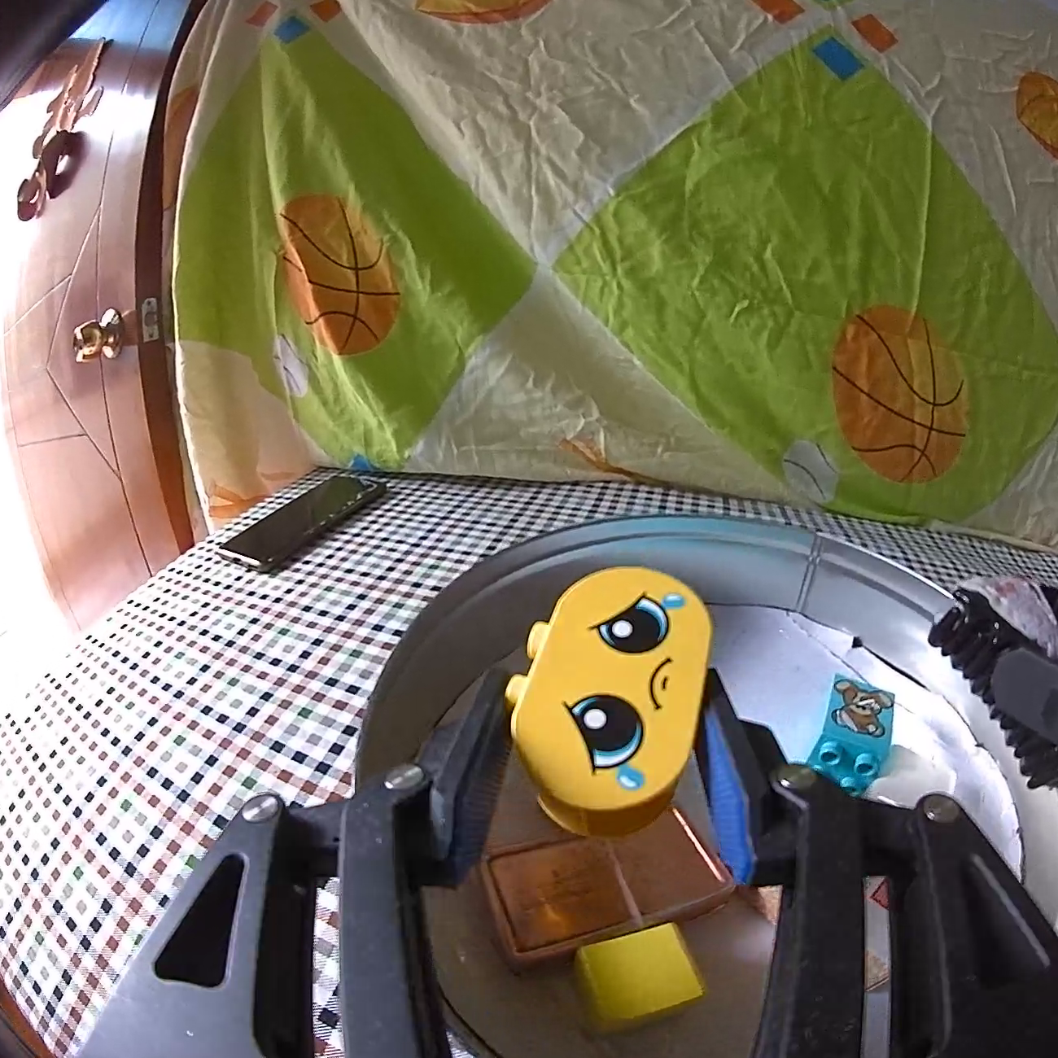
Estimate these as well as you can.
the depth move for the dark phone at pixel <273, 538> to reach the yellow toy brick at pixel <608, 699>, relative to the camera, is closer
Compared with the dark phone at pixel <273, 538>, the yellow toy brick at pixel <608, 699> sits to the right in the photo.
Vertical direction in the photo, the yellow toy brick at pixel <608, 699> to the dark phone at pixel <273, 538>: up.
